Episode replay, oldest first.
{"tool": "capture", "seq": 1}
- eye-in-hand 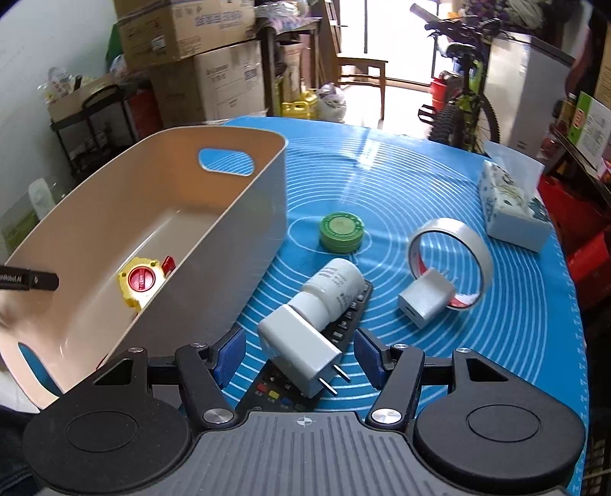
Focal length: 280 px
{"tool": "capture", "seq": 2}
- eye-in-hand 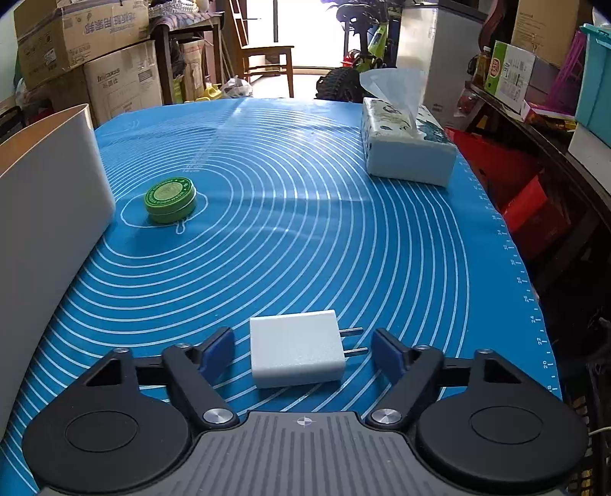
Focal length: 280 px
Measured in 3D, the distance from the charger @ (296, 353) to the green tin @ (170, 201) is 171 millimetres.
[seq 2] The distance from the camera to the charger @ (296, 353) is 125 millimetres.
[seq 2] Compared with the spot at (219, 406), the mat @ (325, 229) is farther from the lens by 159 millimetres.
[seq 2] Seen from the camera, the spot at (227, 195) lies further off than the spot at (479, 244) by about 36 millimetres.
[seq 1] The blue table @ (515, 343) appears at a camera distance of 215 millimetres.
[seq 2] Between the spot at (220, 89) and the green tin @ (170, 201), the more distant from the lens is the spot at (220, 89).
